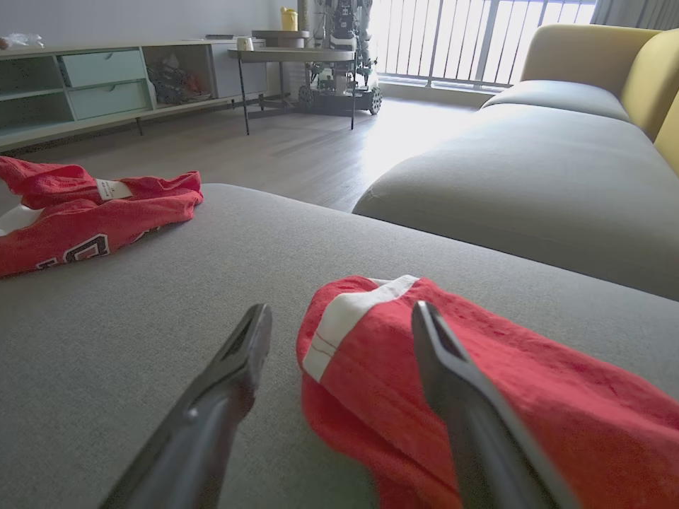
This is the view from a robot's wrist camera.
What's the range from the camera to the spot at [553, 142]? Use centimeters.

Looks like 77.9 cm.

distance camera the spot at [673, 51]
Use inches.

Its depth is about 42.8 in.

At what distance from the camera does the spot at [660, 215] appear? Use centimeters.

Approximately 49.1 cm.

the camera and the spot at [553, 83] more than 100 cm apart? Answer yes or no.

Yes.

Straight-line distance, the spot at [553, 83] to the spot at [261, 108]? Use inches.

Around 72.9 in, point to point.

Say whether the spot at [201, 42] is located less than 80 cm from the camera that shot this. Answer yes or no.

No.

